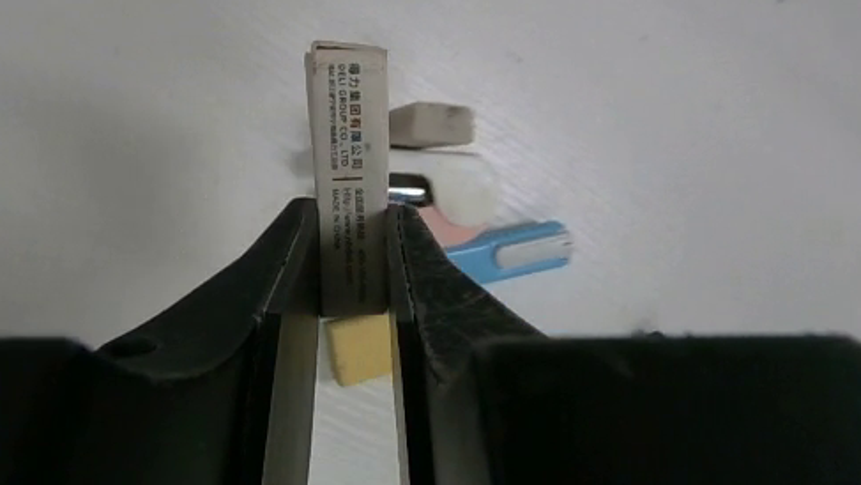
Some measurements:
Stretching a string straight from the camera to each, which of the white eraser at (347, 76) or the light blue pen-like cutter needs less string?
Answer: the white eraser
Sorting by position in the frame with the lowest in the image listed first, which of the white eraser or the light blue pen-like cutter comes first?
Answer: the light blue pen-like cutter
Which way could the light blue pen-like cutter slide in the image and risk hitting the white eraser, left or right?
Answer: left
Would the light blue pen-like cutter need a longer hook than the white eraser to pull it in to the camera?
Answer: yes
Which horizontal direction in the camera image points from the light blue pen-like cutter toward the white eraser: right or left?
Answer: left
